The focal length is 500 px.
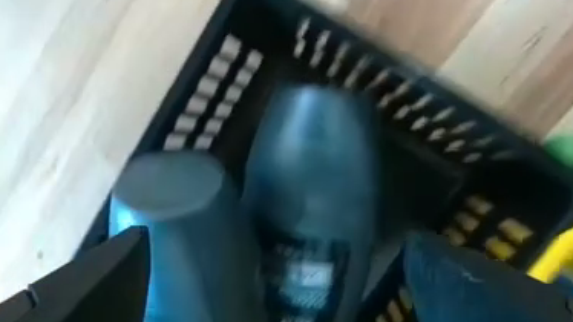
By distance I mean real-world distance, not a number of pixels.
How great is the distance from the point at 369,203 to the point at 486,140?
1.48 inches

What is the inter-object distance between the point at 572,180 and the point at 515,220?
0.022 m

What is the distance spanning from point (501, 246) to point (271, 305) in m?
0.073

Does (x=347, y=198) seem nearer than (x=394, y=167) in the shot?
Yes

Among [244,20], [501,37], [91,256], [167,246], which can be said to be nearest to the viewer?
[91,256]

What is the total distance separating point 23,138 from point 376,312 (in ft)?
0.524

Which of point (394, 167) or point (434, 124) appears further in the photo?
point (394, 167)

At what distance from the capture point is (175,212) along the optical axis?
122mm

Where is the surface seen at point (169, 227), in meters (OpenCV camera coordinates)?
(-0.029, 0.017, 0.121)

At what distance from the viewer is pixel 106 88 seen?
0.196 meters

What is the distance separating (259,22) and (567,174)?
92 millimetres

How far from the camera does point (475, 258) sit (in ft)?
0.298

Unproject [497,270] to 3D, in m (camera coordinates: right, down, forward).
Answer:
(0.035, 0.018, 0.086)

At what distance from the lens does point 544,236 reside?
0.137 m

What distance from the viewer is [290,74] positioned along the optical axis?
0.595 ft

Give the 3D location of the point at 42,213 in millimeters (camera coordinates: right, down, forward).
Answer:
(-107, 23, 205)

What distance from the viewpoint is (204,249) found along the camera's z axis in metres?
0.127

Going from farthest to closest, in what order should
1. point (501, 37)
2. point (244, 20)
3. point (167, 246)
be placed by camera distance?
1. point (501, 37)
2. point (244, 20)
3. point (167, 246)

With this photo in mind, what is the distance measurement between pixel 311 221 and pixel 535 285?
0.261ft

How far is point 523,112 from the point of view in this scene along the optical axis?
187mm

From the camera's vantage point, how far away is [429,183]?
7.43 inches

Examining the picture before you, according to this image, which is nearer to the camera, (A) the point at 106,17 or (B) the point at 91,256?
(B) the point at 91,256

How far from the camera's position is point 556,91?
0.608 ft
